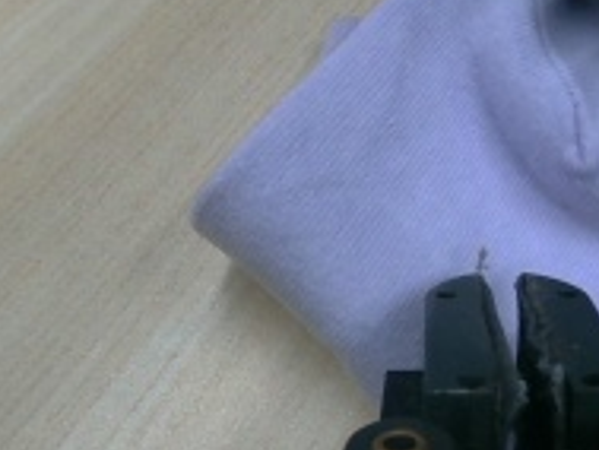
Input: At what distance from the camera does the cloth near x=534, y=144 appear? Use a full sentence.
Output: The cloth near x=534, y=144 sits 9.5 centimetres from the camera.
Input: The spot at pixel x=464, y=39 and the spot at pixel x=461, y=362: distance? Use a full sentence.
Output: The distance of the spot at pixel x=464, y=39 from the spot at pixel x=461, y=362 is about 4.7 centimetres.
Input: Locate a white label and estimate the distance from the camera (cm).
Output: I don't see a white label.
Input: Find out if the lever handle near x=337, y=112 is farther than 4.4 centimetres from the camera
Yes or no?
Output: I don't see any lever handle in this image.
